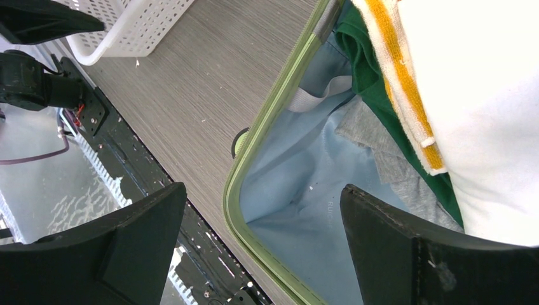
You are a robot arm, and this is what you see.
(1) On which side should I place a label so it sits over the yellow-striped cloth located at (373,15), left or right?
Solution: Right.
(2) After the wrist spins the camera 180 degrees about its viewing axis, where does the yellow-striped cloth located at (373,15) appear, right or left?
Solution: Left.
